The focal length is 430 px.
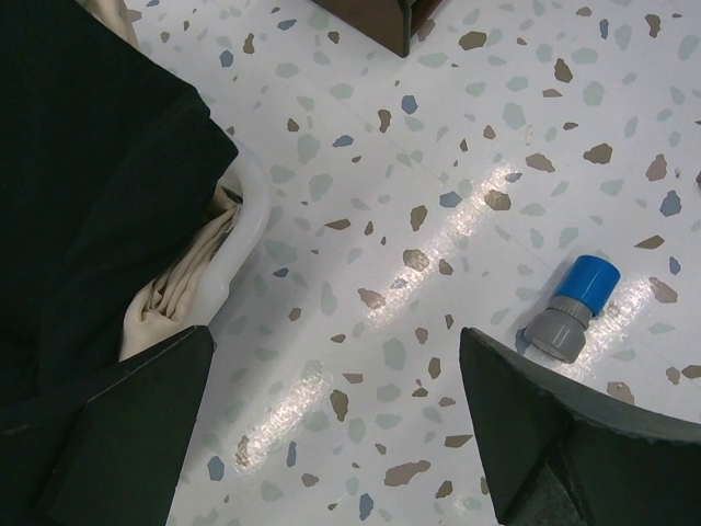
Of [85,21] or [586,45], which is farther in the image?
[586,45]

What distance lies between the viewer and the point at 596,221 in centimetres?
28.8

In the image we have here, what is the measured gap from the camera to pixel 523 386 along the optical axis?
0.310ft

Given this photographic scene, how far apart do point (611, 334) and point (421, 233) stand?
140mm

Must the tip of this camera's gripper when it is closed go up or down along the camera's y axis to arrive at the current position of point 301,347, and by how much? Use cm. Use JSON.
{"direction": "down", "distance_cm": 3.2}

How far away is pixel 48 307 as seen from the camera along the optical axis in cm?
17.6

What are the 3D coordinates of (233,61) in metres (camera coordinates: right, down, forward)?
(-0.102, -0.168, 0.348)

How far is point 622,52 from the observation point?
30.9cm

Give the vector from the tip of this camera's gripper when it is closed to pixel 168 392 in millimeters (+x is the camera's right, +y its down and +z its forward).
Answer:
(-42, 9, -36)

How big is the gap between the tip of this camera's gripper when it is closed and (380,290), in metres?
0.152

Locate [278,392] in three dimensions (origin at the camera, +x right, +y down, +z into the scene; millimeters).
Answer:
(-54, 87, 293)

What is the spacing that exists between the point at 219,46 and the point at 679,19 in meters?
0.352

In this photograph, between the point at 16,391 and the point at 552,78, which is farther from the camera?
the point at 552,78

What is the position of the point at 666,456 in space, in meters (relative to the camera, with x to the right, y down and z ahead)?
(0.038, 0.023, 0.052)

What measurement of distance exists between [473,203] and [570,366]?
0.410ft

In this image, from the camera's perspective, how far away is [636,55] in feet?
1.007

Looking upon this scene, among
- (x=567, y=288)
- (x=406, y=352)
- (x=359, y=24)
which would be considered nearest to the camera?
(x=567, y=288)

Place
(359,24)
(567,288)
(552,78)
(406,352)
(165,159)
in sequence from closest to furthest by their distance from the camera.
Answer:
(165,159) < (567,288) < (406,352) < (552,78) < (359,24)

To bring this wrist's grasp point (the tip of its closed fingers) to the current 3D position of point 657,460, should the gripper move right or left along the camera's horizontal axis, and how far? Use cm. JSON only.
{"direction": "right", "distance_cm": 4.6}

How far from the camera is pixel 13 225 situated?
7.73 inches

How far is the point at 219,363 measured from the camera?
302mm

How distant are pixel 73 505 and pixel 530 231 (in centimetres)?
28.3

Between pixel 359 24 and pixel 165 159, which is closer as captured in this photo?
pixel 165 159

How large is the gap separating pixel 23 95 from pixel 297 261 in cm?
17.6

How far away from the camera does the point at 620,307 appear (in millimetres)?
276

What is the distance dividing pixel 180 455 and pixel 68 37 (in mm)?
181

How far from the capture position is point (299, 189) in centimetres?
32.0
